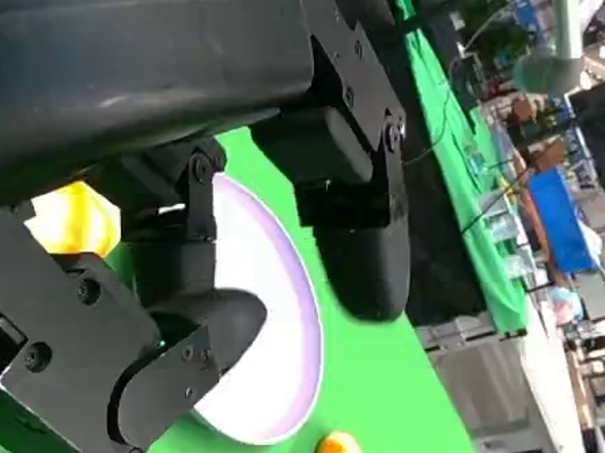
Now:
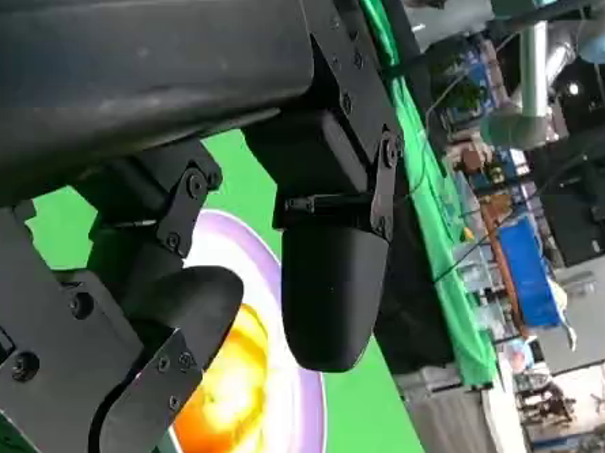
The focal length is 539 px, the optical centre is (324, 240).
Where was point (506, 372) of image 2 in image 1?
[550, 321]
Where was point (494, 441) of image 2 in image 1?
[531, 387]
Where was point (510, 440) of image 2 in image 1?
[553, 387]
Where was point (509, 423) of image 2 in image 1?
[552, 371]
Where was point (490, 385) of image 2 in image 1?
[523, 332]
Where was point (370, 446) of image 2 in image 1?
[381, 382]
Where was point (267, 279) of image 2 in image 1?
[263, 230]
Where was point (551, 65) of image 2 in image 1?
[587, 3]
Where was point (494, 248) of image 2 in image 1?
[523, 196]
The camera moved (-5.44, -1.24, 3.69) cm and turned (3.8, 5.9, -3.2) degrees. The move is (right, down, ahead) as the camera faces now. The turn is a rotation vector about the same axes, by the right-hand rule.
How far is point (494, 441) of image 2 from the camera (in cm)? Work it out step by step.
Same point in image 1: (531, 387)
Lens distortion: small
With the camera's turn undone = (531, 387) rotated by (-3.8, -5.9, 3.2) degrees = (464, 430)
Shift in x = 464 - 494 = -30 px
Pixels from centre = 464 - 324 = 140 px
Depth = (focal length * move right - pixels from centre * move ahead) / shift = (539 * (-5.44) - 140 * 3.69) / (-30) = (-2932.16 - 516.6) / (-30) = -3448.76 / (-30) = 115.0 cm
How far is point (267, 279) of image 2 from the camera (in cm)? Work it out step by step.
Same point in image 1: (263, 230)
Lens distortion: small
With the camera's turn undone = (263, 230) rotated by (-3.8, -5.9, 3.2) degrees = (206, 261)
Shift in x = 206 - 267 = -61 px
Pixels from centre = 206 - 324 = -118 px
Depth = (focal length * move right - pixels from centre * move ahead) / shift = (539 * (-5.44) - (-118) * 3.69) / (-61) = (-2932.16 - (-435.42)) / (-61) = -2496.74 / (-61) = 40.9 cm
